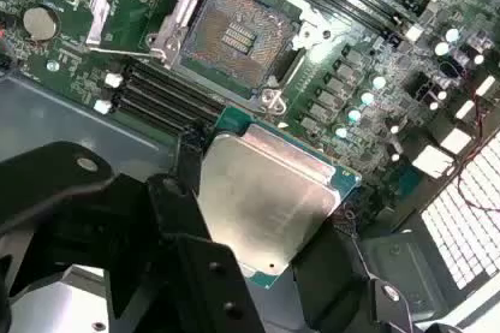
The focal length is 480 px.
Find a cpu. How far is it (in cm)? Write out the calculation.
Location: (265, 194)
Edge pixels: (201, 167), (317, 231)
Apparent size = √((317 − 201)² + (231 − 167)²) = 132 px
Physical size ≈ 4.3 cm
Depth = focal length × physical size ÷ apparent size = 480 × 4.3 ÷ 132 = 15.6 cm
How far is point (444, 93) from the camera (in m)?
0.305
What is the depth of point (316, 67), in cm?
30.8
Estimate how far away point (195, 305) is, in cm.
7.9
